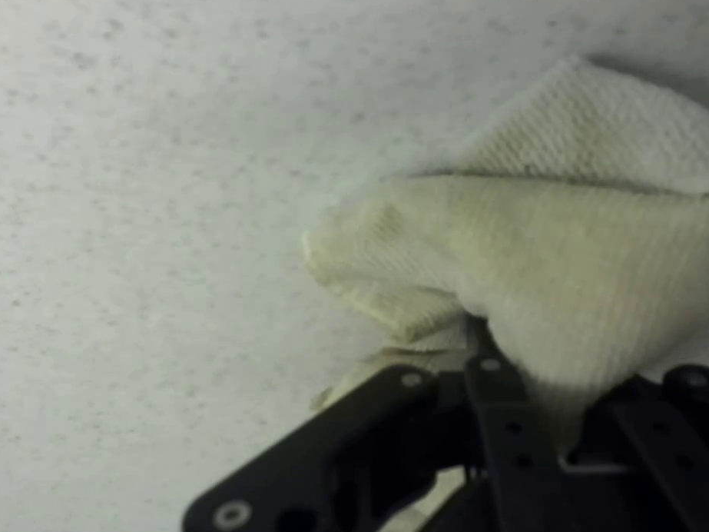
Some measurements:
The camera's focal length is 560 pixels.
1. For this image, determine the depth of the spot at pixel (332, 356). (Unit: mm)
195 mm
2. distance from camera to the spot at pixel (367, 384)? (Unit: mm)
120 mm
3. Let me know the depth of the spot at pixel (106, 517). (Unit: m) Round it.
0.27 m
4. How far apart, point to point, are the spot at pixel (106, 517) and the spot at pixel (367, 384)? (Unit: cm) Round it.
22 cm
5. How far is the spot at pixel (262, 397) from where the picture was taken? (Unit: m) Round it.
0.21 m
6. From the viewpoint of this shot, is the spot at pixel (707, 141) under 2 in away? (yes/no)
no
